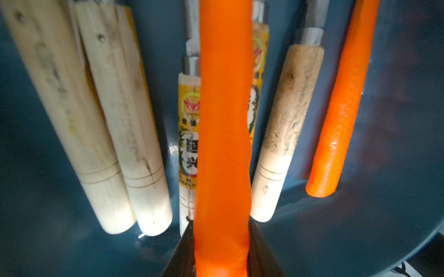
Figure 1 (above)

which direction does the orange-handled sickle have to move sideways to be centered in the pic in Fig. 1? Left
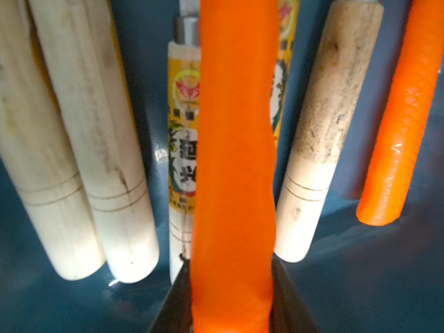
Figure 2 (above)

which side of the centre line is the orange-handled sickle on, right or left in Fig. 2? Right
